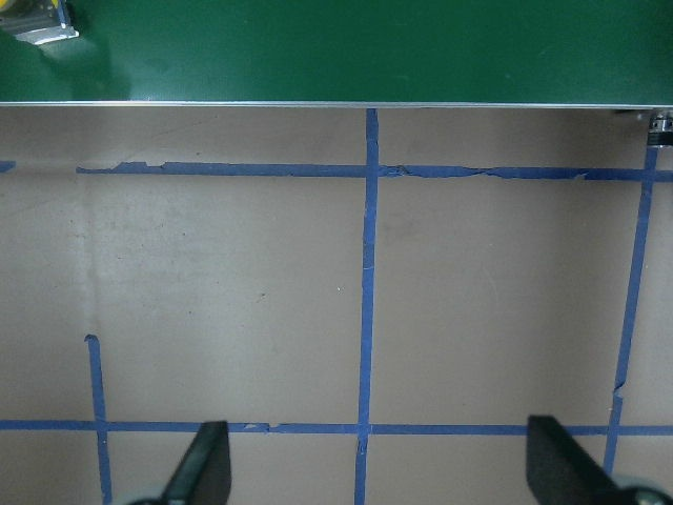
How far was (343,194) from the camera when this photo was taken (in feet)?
1.364

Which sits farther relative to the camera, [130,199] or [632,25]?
[130,199]

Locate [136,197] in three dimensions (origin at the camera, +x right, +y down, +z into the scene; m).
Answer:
(-0.176, -0.044, 0.414)

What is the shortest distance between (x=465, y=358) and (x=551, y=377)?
0.083 meters

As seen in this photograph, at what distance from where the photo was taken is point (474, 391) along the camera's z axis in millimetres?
451

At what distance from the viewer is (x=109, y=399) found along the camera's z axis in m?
0.449

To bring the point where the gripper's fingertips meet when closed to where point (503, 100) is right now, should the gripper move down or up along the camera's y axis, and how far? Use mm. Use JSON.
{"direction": "up", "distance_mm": 161}

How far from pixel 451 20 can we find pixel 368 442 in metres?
0.365

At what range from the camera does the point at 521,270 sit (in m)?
0.430

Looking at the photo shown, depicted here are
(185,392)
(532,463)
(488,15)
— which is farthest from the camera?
(185,392)

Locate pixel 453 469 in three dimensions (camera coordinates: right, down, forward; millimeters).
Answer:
(106, 211, 465)

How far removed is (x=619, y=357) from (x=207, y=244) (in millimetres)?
387

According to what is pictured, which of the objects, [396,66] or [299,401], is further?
[299,401]

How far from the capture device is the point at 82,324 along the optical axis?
0.435m

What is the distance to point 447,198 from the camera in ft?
1.368

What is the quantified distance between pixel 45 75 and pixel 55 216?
0.133m

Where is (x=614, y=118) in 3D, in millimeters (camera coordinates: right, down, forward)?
(228, -110, 406)

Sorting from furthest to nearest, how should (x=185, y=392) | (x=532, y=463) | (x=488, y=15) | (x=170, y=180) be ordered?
(x=185, y=392) → (x=170, y=180) → (x=488, y=15) → (x=532, y=463)

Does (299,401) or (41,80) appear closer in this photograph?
(41,80)

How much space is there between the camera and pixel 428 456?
46.3cm

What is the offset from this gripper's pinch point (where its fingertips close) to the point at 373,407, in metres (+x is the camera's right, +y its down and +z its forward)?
(0.018, 0.087, 0.293)

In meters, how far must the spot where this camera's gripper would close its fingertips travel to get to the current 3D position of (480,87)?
0.254

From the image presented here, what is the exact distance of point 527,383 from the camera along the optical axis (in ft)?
1.476

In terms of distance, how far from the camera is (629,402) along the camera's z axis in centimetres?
45.4

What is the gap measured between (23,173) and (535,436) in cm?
44.0

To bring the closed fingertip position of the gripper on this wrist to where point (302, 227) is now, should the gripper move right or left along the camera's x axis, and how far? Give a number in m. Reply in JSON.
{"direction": "left", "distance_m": 0.046}

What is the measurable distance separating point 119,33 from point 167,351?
0.265 m
